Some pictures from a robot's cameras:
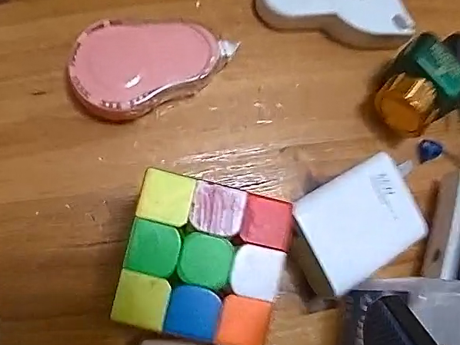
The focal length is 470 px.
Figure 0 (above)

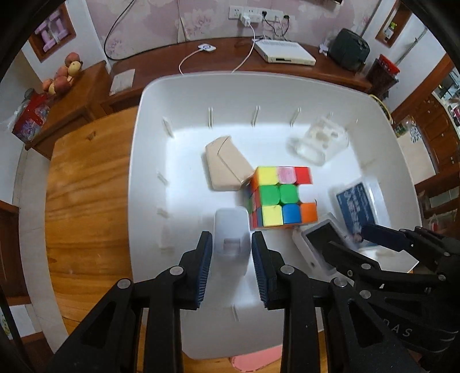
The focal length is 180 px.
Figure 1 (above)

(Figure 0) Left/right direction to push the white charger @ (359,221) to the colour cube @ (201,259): left.
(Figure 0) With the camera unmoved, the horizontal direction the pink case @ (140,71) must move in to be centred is right.
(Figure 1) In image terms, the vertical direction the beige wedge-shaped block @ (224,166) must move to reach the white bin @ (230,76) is up.
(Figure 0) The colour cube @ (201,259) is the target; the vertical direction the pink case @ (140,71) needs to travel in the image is down.
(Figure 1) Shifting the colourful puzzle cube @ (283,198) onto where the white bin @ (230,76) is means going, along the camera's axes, 1.8 inches left, 4.8 inches up and 0.2 inches forward.
